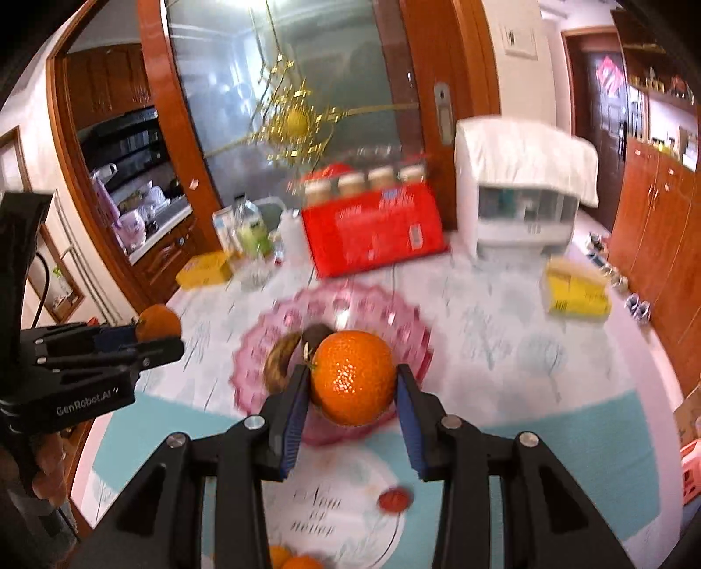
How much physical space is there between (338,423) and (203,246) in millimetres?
1946

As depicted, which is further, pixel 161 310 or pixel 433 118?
pixel 433 118

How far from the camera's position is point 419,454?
0.219 ft

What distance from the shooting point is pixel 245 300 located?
0.578 m

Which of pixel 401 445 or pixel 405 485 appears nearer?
pixel 405 485

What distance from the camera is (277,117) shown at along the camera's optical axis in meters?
0.537

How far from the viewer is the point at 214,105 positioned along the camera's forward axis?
0.511m

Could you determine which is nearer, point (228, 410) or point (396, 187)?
point (228, 410)

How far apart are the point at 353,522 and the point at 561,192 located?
2.057ft

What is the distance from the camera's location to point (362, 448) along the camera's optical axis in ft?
0.976

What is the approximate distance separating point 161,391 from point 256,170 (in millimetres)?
604

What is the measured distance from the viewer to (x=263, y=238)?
0.656 m

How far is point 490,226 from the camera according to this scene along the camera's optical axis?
428mm

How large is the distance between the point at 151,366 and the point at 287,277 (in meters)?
0.498

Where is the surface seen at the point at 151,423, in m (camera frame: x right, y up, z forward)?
(-0.368, -0.225, 0.354)

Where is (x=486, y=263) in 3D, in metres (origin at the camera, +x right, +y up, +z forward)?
(0.280, 0.078, 0.502)

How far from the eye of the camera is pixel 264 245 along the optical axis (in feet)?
2.198

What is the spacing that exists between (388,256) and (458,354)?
25.2 cm

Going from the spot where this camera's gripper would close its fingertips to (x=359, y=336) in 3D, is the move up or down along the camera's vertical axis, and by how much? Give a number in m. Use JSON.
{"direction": "up", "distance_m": 0.021}

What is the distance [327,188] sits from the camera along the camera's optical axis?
50.0 cm

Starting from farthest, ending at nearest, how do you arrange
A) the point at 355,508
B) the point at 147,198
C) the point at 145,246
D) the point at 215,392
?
the point at 147,198
the point at 145,246
the point at 215,392
the point at 355,508

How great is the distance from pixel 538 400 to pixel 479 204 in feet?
1.103

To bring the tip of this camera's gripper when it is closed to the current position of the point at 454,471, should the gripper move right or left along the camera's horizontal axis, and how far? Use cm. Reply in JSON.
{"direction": "right", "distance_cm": 2.5}

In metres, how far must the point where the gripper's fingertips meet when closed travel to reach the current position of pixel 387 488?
0.221

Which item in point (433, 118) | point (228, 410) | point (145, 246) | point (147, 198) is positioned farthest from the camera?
point (147, 198)

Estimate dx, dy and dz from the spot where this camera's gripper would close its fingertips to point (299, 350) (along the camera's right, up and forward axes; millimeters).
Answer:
(-84, -41, 285)

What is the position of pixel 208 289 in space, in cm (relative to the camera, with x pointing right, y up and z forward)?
(-38.5, 3.0, 64.9)
